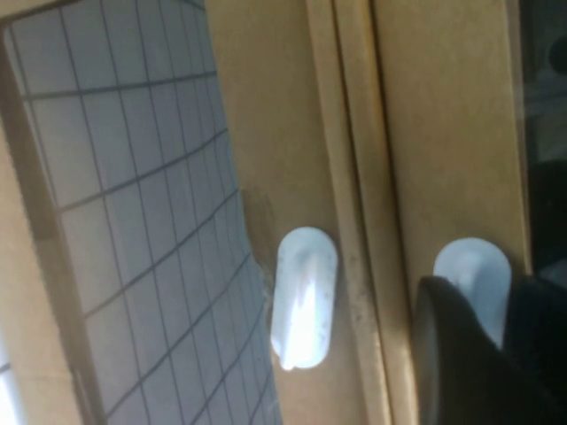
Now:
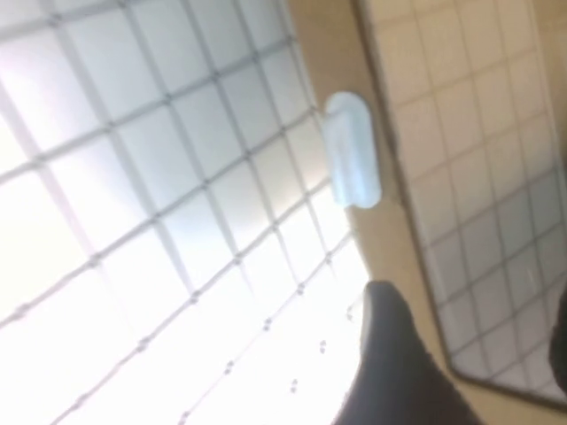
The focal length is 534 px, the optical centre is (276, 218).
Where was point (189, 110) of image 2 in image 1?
out of view
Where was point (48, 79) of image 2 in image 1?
out of view
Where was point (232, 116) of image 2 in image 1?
out of view
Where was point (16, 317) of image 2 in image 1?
out of view
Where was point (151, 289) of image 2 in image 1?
out of view
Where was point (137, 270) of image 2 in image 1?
out of view
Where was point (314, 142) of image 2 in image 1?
out of view
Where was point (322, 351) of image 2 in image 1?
out of view
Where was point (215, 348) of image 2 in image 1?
out of view
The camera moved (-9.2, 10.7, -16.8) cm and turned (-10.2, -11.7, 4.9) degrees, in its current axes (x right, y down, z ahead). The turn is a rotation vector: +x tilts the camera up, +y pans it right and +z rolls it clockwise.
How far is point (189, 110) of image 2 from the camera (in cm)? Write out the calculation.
Same point in image 1: out of view, so can't triangulate
Depth by eye ≈ 29.7 cm
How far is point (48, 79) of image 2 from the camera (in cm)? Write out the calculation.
Same point in image 1: out of view, so can't triangulate
Depth by eye ≈ 23.6 cm
